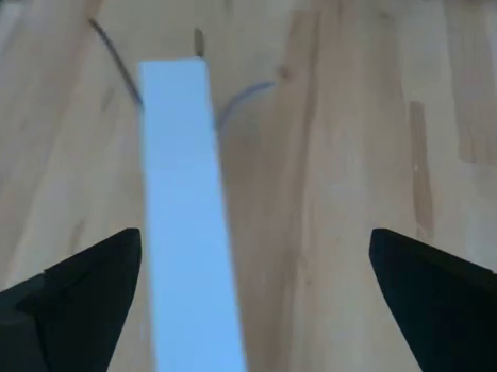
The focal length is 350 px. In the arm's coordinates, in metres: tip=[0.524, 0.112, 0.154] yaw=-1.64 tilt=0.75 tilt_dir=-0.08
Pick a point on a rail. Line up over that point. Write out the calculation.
Rail: pixel (186, 202)
Spot straight below the gripper: (240, 297)
Offset right in the image: about -0.036 m
Offset up in the image: about 0.054 m
Image right, in the arm's axes = (cos(yaw), sin(yaw)) = (cos(-1.64), sin(-1.64)) = (-0.069, -0.998)
Image up, in the arm's axes = (-sin(yaw), cos(yaw)) = (0.998, -0.069)
Move = offset right * image right + offset up * image up = -0.036 * (-0.069, -0.998) + 0.054 * (0.998, -0.069) = (0.056, 0.032) m
Target = tip + move = (0.524, 0.112) + (0.056, 0.032) = (0.580, 0.144) m
Length of the move = sqrt(0.056^2 + 0.032^2) = 0.064 m
Lined up before the move (within 0.02 m)? 0.064 >= 0.02, so no
